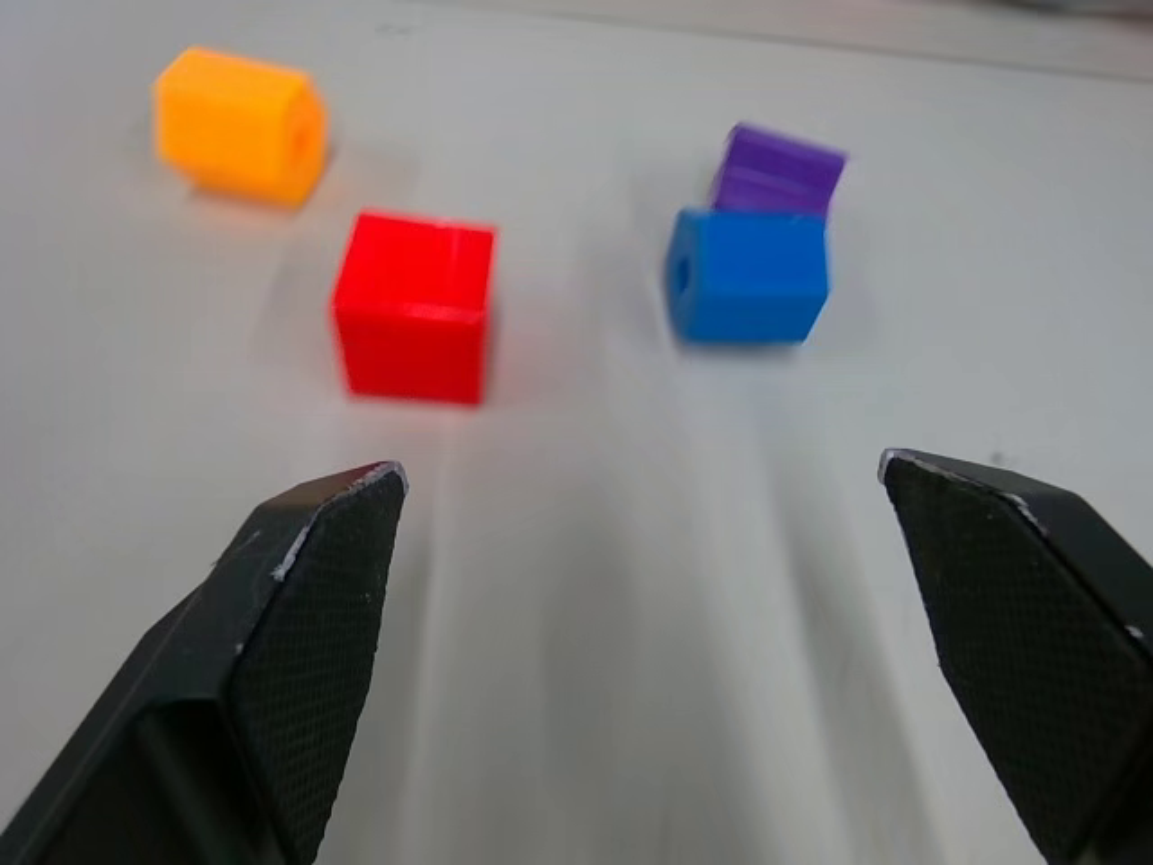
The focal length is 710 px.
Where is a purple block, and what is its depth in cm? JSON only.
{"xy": [779, 172], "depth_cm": 18.7}
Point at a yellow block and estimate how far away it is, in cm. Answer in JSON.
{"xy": [240, 125], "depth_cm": 16.4}
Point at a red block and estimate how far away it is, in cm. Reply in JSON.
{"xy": [417, 301], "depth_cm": 13.6}
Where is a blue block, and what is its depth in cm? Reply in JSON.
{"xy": [750, 273], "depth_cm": 16.2}
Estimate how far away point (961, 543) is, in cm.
8.3
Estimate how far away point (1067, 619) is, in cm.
6.5
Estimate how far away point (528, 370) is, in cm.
16.3
